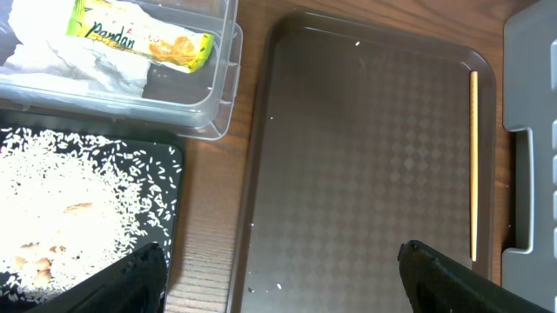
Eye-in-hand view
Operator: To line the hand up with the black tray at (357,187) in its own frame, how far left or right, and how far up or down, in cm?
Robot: Move 9.0cm to the right and 10.5cm down.
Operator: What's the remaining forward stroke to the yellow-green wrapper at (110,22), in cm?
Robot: Around 24.7cm forward.
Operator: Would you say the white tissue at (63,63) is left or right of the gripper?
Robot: Left for the white tissue at (63,63).
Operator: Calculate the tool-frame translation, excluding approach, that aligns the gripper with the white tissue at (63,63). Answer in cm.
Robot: You'd move 20.9cm to the left and 3.4cm up.
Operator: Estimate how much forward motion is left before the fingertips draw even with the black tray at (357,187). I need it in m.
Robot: That'd be 0.211m.
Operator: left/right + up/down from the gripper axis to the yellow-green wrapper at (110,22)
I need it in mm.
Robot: Move 174mm to the left and 70mm up.
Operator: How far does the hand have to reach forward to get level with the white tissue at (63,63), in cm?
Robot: 21.0cm from the fingertips.
